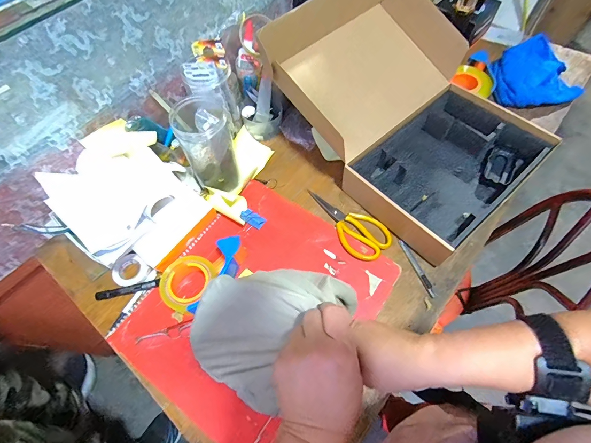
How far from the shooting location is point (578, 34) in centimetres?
184.9

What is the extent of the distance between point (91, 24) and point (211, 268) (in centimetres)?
44.7

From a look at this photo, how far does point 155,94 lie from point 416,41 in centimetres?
58.7

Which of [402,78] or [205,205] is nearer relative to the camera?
[205,205]

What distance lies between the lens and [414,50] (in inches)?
28.15

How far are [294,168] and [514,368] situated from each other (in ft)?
1.857

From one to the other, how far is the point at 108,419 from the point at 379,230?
114.9 centimetres

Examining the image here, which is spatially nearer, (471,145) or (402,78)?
(471,145)

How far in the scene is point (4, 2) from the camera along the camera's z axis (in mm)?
458

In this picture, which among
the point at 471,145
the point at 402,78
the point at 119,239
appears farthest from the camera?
the point at 402,78

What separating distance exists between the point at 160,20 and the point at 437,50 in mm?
582

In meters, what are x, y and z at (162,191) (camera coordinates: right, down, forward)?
(-0.257, -0.057, 0.597)

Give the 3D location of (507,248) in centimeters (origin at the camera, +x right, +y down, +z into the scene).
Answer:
(88.4, 11.5, 128.8)

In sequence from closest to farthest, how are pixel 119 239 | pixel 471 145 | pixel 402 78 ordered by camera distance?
pixel 119 239 < pixel 471 145 < pixel 402 78

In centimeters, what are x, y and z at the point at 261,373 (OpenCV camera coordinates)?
(-3.6, 16.0, 32.3)

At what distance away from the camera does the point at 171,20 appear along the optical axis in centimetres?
59.3

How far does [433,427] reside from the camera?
0.377 metres

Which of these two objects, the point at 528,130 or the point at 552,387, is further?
the point at 528,130

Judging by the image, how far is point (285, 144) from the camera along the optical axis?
0.748 metres

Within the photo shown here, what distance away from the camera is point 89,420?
1038 mm

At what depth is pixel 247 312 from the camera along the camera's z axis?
34.0cm

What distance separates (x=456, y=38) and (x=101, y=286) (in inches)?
35.03

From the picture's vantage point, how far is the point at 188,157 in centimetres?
59.7
